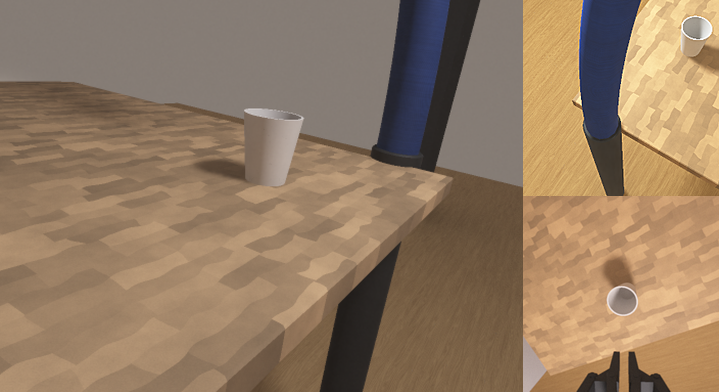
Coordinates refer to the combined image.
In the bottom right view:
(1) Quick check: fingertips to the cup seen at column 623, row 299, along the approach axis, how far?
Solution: ~12.0 inches
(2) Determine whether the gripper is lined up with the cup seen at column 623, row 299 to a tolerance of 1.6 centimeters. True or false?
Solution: false
